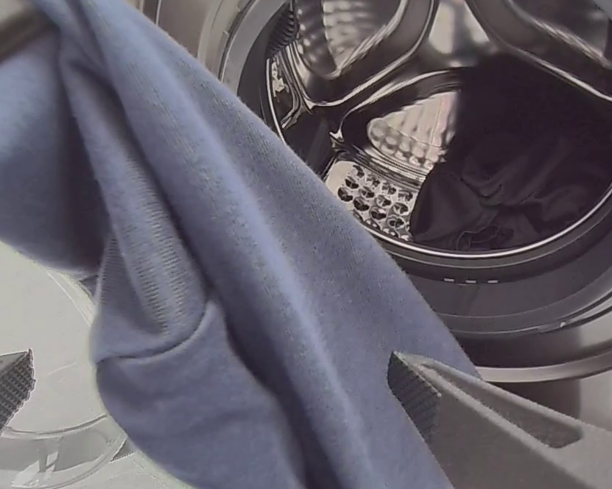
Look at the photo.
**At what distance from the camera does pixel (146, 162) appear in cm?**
6.4 cm

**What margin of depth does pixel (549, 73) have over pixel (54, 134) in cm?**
34.5 cm

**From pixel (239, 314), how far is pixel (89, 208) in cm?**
3.9 cm

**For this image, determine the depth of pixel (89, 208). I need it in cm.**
7.4 cm

